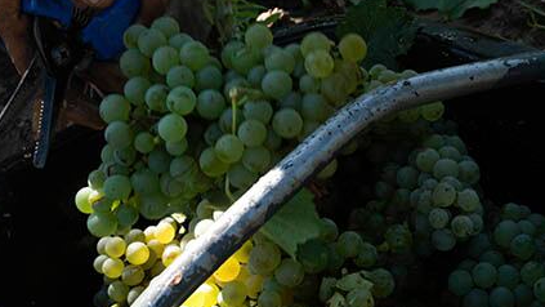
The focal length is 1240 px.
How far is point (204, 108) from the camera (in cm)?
64.6
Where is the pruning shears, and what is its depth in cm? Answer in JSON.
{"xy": [67, 21], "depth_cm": 69.7}
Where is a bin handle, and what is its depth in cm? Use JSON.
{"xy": [289, 183], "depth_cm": 56.0}
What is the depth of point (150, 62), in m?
0.67
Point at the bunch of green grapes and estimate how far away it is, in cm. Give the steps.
Position in the image: (210, 119)
Opposite edges: (77, 195), (361, 39)
Apparent size = √((361 - 77)² + (195 - 39)²) = 324 px
Actual size ≈ 17.1 cm
Depth = focal length × actual size / apparent size = 1240 × 17.1 / 324 = 65.4 cm
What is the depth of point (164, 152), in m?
0.67
